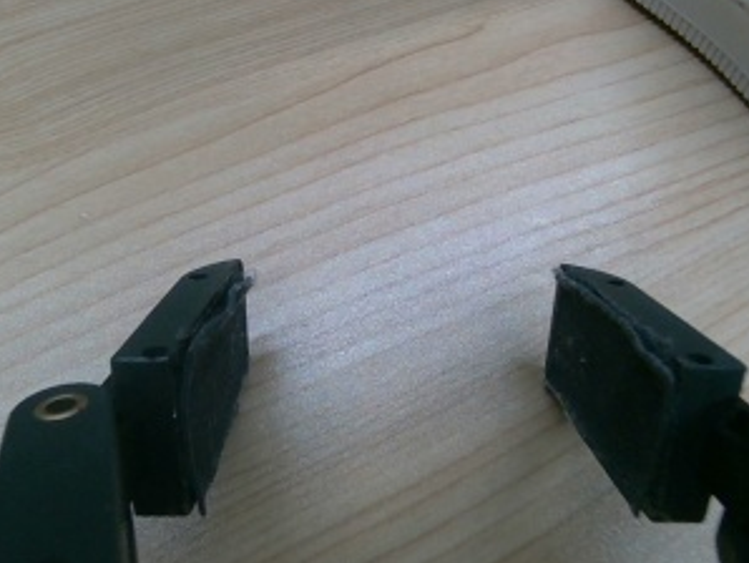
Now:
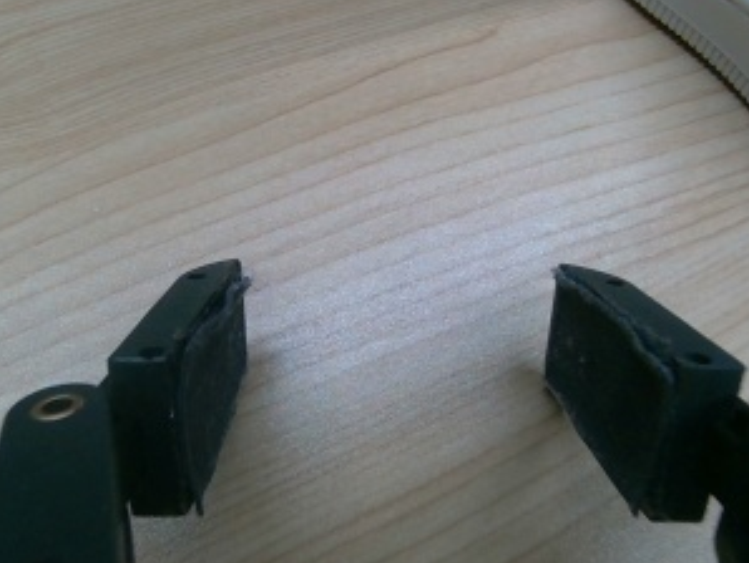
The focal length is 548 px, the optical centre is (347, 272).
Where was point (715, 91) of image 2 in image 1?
[705, 81]
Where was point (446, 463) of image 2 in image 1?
[437, 462]
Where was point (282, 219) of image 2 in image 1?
[271, 221]
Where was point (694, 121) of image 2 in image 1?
[684, 111]
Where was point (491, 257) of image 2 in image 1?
[480, 253]
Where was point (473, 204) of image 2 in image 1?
[462, 201]
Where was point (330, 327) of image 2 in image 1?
[319, 328]
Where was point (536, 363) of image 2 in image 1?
[526, 359]
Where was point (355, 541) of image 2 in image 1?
[347, 542]
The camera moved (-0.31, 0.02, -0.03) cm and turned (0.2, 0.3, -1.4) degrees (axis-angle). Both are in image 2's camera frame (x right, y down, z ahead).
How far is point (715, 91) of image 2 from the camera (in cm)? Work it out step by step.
In image 1: (705, 81)
Lens distortion: small
With the camera's turn undone = (705, 81) rotated by (-0.2, -0.3, 1.4) degrees = (705, 93)
Parallax in x = 705 − 715 = -10 px
Pixels from centre = 705 − 347 = 358 px
Depth = (focal length × move right − pixels from centre × move ahead) / parallax = (548 × (-0.31) − 358 × (-0.03)) / (-10) = (-169.88 − (-10.74)) / (-10) = -159.14 / (-10) = 15.9 cm
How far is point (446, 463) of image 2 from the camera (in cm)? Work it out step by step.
In image 1: (437, 462)
Lens distortion: small
With the camera's turn undone = (437, 462) rotated by (-0.2, -0.3, 1.4) degrees = (429, 466)
Parallax in x = 429 − 446 = -17 px
Pixels from centre = 429 − 347 = 82 px
Depth = (focal length × move right − pixels from centre × move ahead) / parallax = (548 × (-0.31) − 82 × (-0.03)) / (-17) = (-169.88 − (-2.46)) / (-17) = -167.42 / (-17) = 9.8 cm
